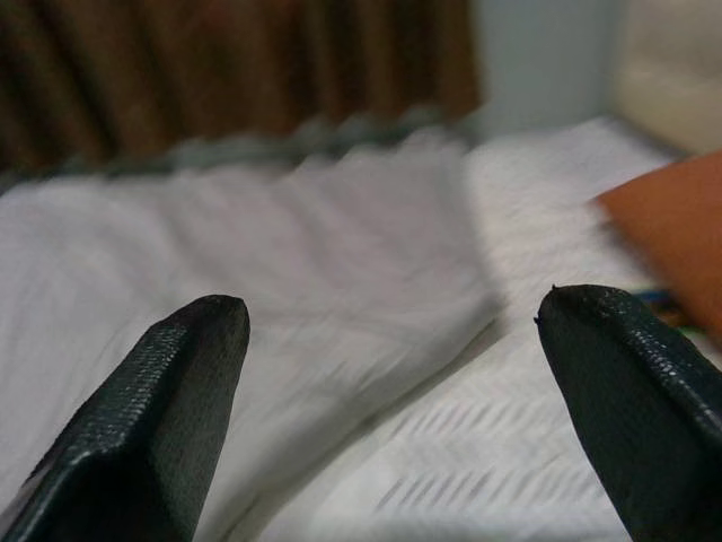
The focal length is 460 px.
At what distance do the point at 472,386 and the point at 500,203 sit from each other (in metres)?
0.463

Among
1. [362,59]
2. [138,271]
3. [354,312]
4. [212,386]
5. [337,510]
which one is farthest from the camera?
[362,59]

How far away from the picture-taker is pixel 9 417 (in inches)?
22.68

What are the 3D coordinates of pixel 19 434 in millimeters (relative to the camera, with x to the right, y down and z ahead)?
(-422, 198, 548)

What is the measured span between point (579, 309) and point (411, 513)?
0.411m

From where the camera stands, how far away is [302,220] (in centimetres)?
90.9

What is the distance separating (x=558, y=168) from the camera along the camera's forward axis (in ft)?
3.118

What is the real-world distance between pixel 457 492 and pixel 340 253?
46.1 centimetres

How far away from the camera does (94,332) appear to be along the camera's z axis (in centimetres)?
70.6

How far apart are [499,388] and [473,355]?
0.057 meters

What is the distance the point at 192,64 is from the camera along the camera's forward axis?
1054 millimetres

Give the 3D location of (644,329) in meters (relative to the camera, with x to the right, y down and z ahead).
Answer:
(0.044, 0.009, 0.071)

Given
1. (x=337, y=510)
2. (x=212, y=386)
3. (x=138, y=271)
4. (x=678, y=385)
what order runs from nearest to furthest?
(x=678, y=385) → (x=212, y=386) → (x=337, y=510) → (x=138, y=271)

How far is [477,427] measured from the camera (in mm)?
481

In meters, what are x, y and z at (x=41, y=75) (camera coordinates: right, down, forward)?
(-0.744, -0.448, 1.030)

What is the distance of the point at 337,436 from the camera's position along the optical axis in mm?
469

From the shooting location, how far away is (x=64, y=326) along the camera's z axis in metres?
0.729

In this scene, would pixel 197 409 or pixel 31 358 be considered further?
pixel 31 358

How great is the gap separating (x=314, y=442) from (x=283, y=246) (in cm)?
45.9

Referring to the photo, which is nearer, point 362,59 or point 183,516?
point 183,516

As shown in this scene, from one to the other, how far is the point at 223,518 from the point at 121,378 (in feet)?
1.354

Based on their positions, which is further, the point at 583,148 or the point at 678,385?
the point at 583,148

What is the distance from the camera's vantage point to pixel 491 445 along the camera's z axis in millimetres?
463
